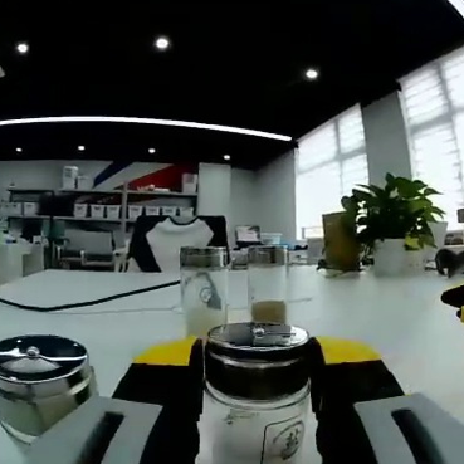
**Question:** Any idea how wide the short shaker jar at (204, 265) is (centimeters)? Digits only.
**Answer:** 5.2

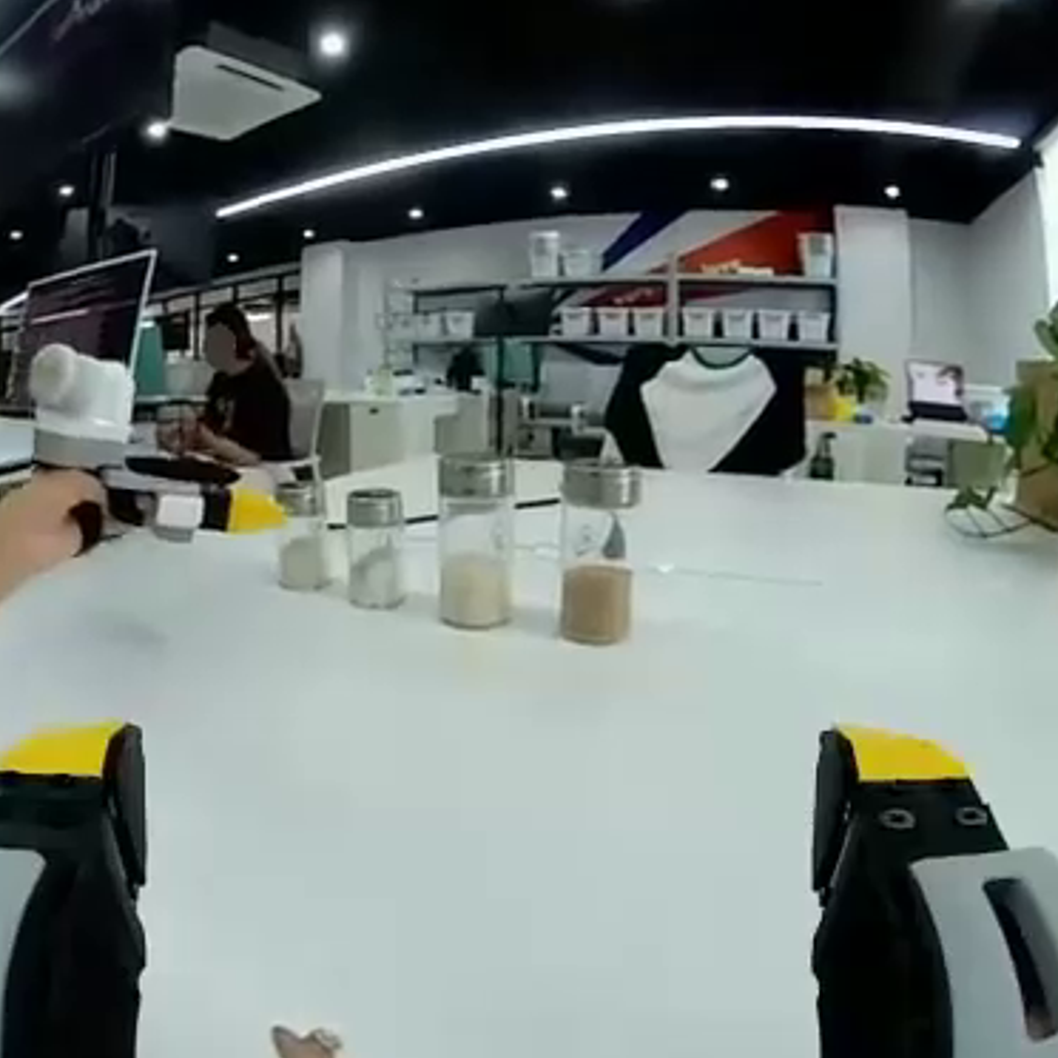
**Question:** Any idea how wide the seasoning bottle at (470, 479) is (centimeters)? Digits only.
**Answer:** 5.3

